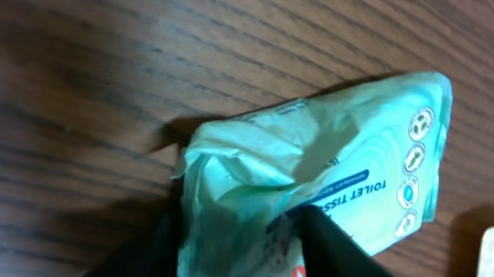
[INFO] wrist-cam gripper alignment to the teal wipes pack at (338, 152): 31 mm to the right; 18 mm up
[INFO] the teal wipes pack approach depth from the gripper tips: 12 mm
